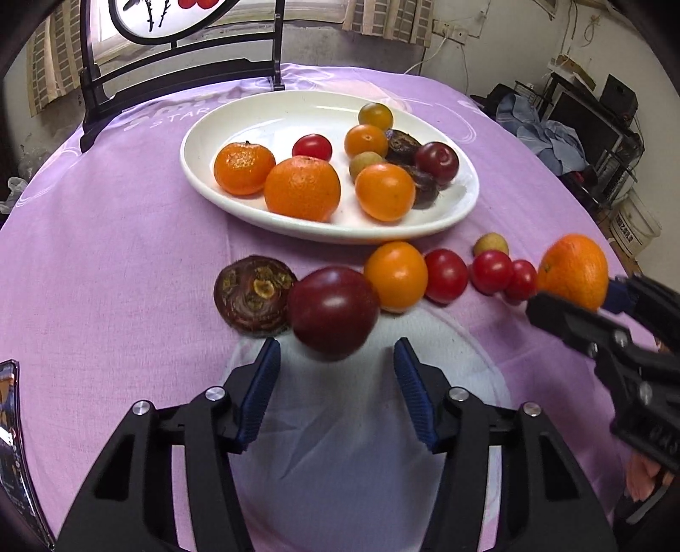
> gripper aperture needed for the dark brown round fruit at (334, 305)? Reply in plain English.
Probably around 3.8 cm.
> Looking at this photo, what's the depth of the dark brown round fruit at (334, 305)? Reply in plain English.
Its depth is about 10.2 cm.
